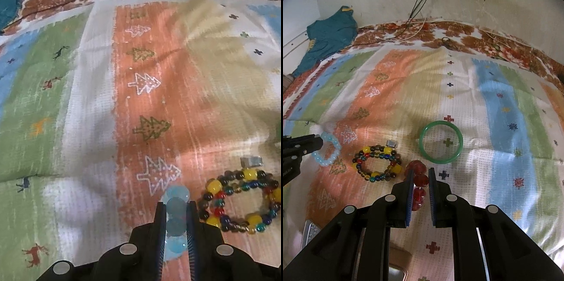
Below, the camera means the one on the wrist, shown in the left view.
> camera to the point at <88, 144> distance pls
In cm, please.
24 centimetres
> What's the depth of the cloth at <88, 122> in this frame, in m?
0.25 metres
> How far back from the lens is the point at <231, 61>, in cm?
28 centimetres
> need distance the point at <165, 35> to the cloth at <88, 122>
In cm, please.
20 centimetres
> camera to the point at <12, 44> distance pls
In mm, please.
418 millimetres
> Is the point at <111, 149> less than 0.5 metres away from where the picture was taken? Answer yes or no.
yes
